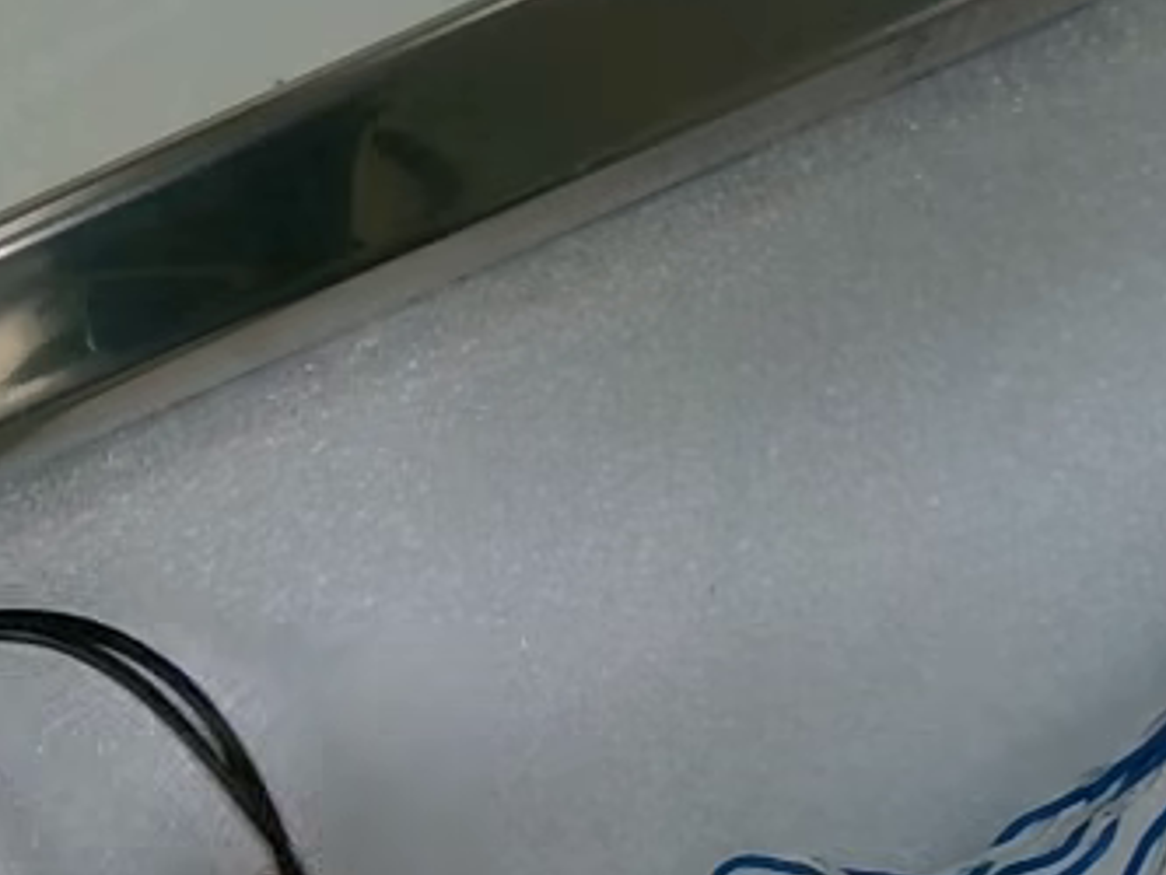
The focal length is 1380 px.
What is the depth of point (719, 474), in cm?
12.1
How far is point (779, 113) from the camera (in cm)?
9.0
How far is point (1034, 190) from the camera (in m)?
0.12
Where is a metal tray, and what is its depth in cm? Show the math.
Location: (467, 159)
Edges: (384, 49), (467, 227)
Apparent span = √((467 - 384)² + (227 - 49)²) = 196 px
Real span ≈ 1.1 cm
Depth = focal length · real span / apparent span = 1380 · 1.1 / 196 = 7.7 cm
